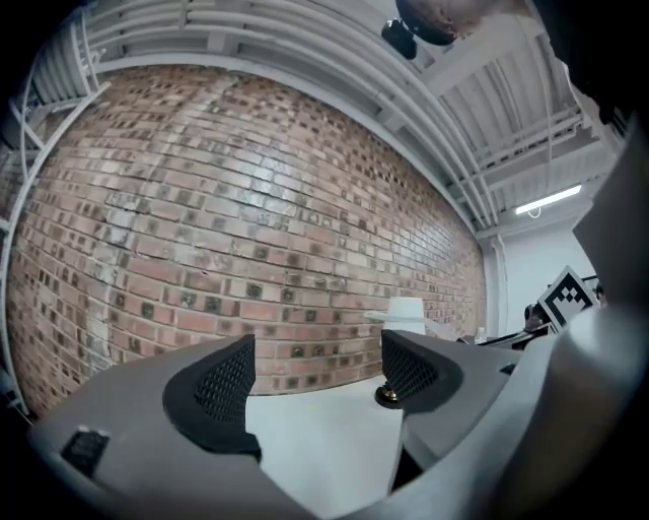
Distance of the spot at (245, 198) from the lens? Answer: Estimated at 47.8 cm.
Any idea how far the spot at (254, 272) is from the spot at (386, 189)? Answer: Looks like 89.7 cm.
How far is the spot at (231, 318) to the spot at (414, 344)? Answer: The distance is about 47.6 cm.
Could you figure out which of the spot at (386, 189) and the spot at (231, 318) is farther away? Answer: The farther one is the spot at (386, 189).
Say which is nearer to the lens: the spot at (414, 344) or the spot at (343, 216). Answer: That's the spot at (414, 344).
